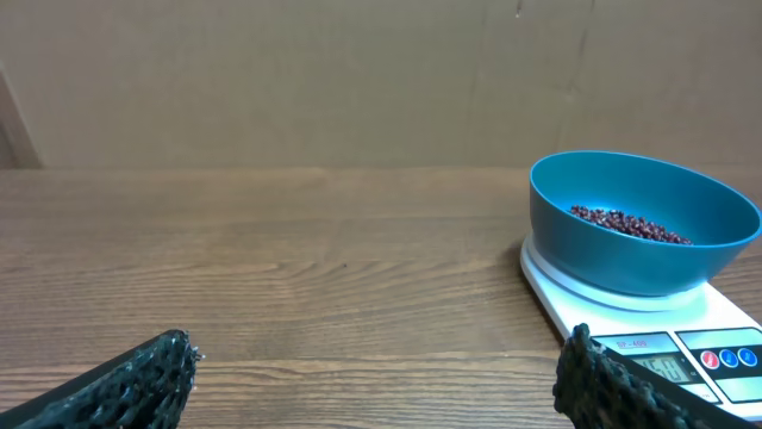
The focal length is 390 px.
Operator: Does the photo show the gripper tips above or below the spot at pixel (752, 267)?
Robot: below
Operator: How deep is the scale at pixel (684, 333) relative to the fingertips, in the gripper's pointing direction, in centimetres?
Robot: about 15.3 centimetres
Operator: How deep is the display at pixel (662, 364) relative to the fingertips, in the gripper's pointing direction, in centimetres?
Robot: about 12.7 centimetres
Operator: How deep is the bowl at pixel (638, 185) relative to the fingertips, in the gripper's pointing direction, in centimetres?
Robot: about 28.8 centimetres
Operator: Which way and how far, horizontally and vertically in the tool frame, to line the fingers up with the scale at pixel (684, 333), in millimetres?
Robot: 230 millimetres right and 137 millimetres down
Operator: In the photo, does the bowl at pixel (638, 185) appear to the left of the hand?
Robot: nope
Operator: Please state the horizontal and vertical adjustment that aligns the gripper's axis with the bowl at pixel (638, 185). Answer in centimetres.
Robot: 25.7 centimetres right and 7.0 centimetres down
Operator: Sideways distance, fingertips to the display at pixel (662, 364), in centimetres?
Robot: 19.9 centimetres right
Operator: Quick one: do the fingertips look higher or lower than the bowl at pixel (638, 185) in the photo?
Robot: lower
